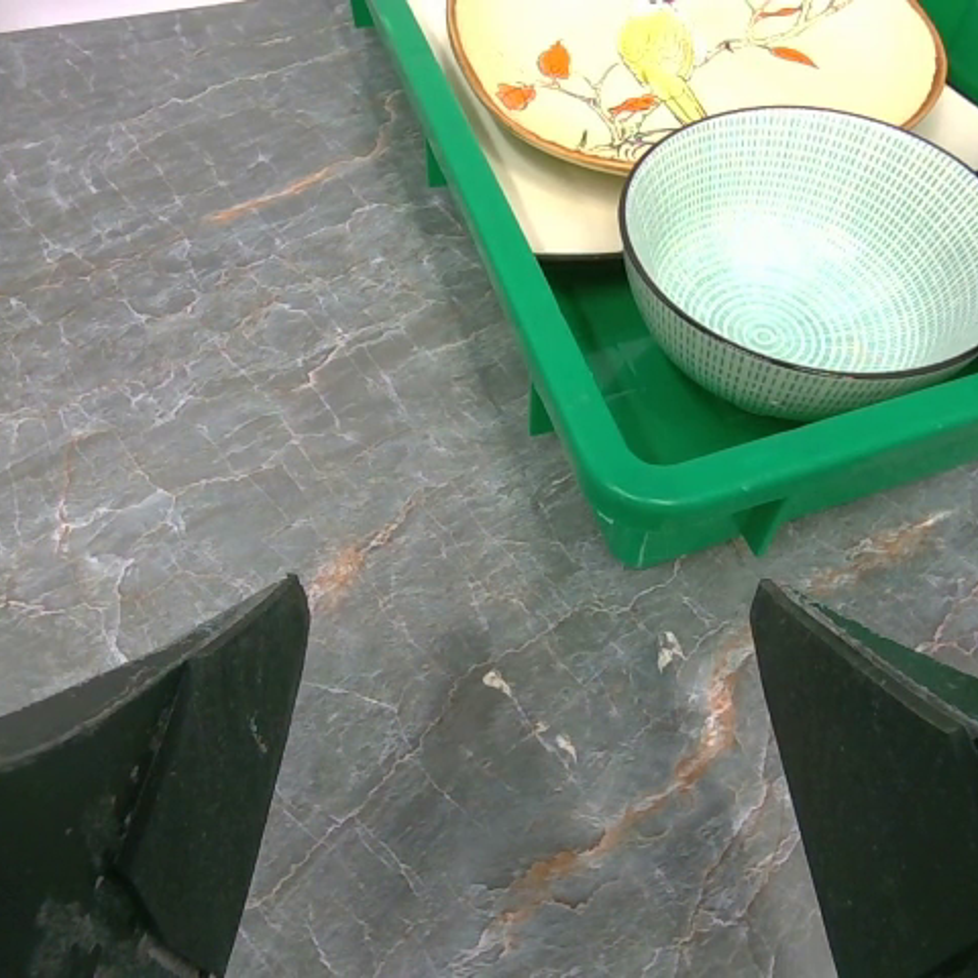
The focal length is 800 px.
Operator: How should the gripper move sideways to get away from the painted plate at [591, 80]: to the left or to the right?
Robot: left
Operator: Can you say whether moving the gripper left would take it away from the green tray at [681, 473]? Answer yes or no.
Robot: yes
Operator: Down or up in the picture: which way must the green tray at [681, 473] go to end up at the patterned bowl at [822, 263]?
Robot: up
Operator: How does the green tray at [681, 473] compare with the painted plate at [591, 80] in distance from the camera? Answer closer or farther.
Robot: closer
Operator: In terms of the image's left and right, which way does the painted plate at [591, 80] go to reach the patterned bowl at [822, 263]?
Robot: right
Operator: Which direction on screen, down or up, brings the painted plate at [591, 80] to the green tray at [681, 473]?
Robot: down
